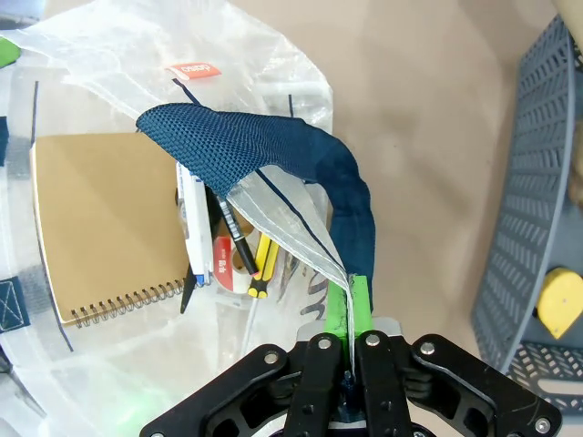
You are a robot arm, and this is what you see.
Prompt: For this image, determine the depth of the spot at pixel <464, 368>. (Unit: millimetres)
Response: Approximately 83 mm.

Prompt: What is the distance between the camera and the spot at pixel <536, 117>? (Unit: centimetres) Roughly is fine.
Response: 15 cm from the camera.

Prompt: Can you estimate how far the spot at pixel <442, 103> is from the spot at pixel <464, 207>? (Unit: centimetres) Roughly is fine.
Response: 8 cm

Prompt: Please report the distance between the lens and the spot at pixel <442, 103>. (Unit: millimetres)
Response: Its depth is about 207 mm.

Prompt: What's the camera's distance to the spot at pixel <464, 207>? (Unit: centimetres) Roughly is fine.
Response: It's 21 cm away.

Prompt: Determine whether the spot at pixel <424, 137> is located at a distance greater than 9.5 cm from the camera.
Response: yes

